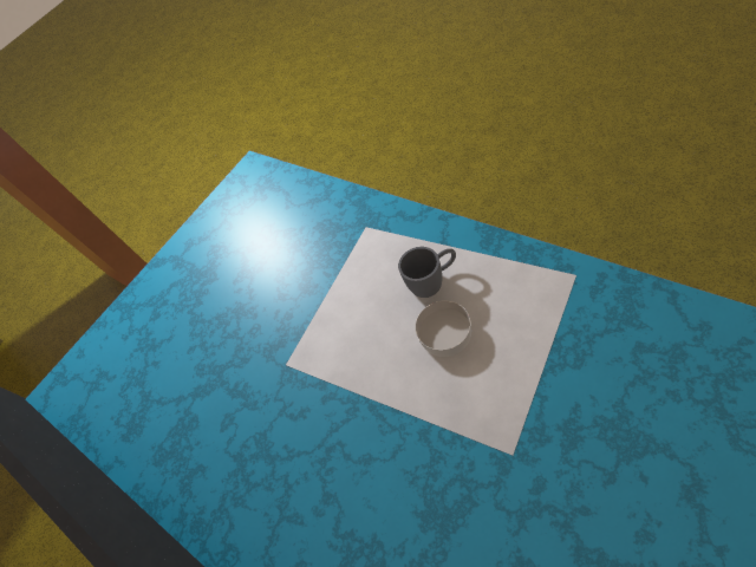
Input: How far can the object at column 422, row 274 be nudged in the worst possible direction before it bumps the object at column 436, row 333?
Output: 0.03 m
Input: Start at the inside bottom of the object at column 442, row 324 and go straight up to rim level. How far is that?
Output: 0.03 m
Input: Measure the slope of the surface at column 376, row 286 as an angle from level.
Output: 0 degrees
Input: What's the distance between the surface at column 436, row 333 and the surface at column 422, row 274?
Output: 0.15 m
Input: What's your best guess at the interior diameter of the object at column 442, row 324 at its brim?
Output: 0.10 m
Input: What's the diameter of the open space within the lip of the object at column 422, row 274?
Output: 0.07 m
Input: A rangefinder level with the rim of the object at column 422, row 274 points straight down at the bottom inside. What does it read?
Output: 0.07 m
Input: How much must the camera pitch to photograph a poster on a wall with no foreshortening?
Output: 53 degrees
